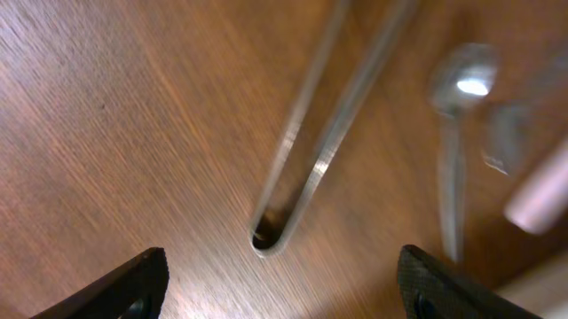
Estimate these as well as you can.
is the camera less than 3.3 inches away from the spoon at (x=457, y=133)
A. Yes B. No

B

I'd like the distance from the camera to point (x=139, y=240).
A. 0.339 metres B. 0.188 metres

B

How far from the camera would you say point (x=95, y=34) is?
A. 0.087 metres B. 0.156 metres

B

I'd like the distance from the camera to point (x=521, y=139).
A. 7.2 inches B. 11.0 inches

A

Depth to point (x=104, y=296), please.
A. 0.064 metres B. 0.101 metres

A

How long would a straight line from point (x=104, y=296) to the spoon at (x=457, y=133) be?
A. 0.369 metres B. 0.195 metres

B

